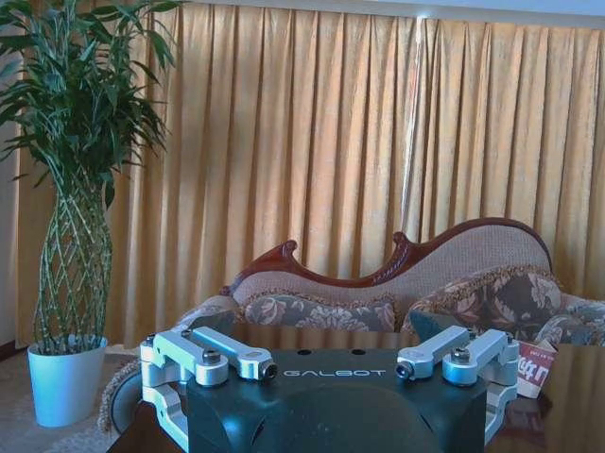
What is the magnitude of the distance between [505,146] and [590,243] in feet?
2.848

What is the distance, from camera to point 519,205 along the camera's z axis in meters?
2.473

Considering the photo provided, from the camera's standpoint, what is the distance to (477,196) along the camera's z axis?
2475 millimetres

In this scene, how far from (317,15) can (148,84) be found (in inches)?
46.22

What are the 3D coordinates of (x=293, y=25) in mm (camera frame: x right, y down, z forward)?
(-70, -1342, 2396)

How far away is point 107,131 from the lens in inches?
67.11

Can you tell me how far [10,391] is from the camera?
6.484ft

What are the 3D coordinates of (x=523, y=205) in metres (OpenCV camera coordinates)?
(1.460, -0.177, 2.467)

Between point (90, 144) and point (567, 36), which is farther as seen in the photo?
point (567, 36)

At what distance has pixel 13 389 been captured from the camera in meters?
1.999

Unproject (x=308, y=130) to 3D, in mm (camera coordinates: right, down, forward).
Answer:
(28, -658, 2421)

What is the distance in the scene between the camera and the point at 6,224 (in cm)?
232.9

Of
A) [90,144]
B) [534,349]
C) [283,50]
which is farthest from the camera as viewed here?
[283,50]

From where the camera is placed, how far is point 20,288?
2.413 meters

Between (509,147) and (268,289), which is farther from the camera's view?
(509,147)

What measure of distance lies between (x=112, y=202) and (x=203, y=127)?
766mm

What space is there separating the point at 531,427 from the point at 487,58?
8.594 ft

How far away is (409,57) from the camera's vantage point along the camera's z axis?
239.9 centimetres

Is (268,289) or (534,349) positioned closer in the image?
(534,349)

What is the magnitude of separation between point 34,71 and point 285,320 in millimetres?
1551

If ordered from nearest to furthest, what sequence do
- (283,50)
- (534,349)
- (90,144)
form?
(534,349) < (90,144) < (283,50)

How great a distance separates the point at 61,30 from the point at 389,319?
1.974 m

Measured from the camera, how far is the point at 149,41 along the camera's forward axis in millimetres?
2374
